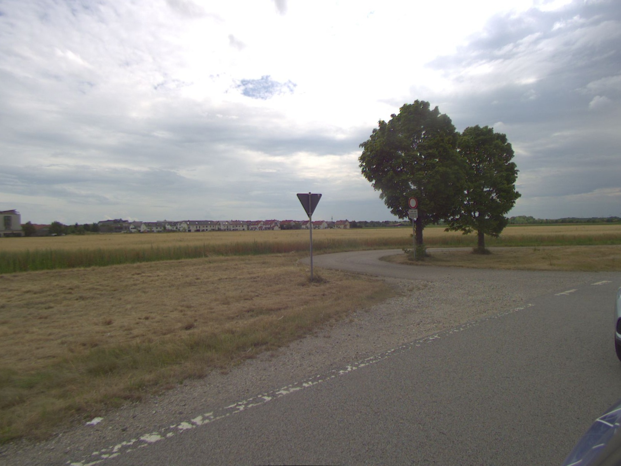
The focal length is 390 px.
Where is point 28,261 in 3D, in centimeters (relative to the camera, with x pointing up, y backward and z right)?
(-119, -1622, -1215)

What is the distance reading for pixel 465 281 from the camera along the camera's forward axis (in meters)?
11.6

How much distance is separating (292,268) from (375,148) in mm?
8584

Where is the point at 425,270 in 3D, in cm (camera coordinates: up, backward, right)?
(-139, -1484, 437)

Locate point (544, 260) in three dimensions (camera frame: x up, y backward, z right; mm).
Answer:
(-1299, -19014, 11313)

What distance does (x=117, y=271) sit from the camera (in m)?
15.5

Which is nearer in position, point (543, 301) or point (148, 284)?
point (543, 301)

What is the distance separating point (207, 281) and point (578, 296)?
32.5ft

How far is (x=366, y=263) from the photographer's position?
1854 centimetres

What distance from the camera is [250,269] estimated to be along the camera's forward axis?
15921 mm

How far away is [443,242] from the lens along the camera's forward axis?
33.7 metres

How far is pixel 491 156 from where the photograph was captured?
25.1 metres

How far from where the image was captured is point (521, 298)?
8.70 m

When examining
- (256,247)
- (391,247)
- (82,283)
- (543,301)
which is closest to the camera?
(543,301)

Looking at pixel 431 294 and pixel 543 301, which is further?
pixel 431 294

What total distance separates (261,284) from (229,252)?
13.3 m

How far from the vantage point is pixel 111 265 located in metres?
17.2

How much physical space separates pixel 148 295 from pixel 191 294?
1.09 m

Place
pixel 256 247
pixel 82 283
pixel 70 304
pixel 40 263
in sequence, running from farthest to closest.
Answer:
pixel 256 247, pixel 40 263, pixel 82 283, pixel 70 304

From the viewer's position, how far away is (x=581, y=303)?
7958 millimetres

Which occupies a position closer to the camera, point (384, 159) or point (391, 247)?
point (384, 159)

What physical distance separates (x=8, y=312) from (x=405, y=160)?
2101 centimetres

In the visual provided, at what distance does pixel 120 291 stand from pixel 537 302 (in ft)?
33.1
